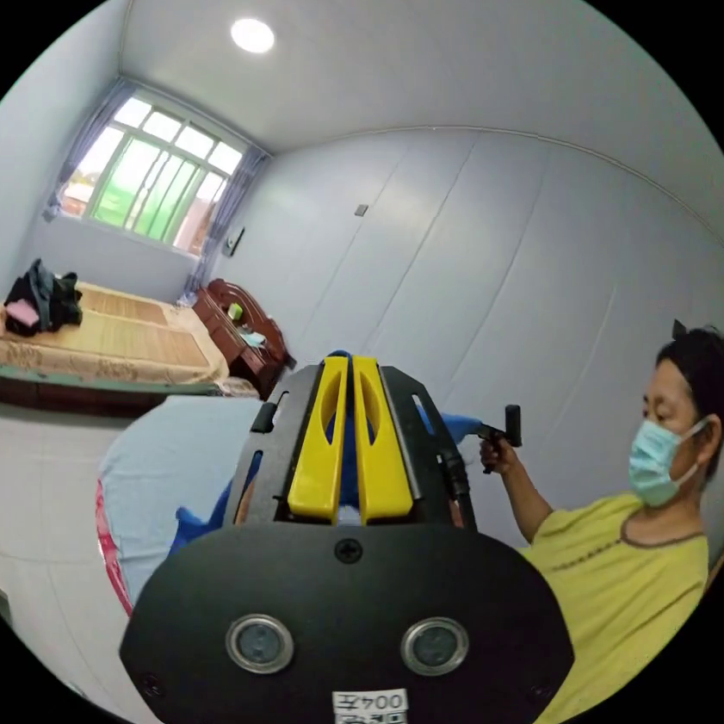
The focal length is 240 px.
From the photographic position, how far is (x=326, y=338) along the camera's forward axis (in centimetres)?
161.9

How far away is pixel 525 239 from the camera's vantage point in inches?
40.92

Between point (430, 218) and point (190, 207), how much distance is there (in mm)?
3165

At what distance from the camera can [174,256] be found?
2439 millimetres

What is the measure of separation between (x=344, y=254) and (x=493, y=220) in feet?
3.383

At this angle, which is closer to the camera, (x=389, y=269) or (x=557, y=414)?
(x=557, y=414)

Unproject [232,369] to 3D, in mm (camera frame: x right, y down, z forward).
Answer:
(-1088, 64, 1847)

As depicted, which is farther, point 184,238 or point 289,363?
point 184,238

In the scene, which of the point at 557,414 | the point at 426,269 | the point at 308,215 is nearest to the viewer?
the point at 557,414

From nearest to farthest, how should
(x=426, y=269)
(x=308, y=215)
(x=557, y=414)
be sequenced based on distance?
(x=557, y=414), (x=426, y=269), (x=308, y=215)

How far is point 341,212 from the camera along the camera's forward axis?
1759 mm

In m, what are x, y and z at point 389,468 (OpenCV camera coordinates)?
(0.009, 0.033, 0.071)

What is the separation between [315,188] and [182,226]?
80.27 inches

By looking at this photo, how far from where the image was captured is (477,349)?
1.124 m

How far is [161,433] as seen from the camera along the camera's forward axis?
2.346 feet

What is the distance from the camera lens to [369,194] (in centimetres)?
163.7

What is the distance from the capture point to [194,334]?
2081 millimetres

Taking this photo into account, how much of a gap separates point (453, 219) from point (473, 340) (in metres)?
0.764

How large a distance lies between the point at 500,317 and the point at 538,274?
319 millimetres

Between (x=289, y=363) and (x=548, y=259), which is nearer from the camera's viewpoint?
(x=548, y=259)

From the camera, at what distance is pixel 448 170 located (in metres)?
1.313

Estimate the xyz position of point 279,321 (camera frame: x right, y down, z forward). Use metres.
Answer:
(-0.689, -0.339, 1.929)

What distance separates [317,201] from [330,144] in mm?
964
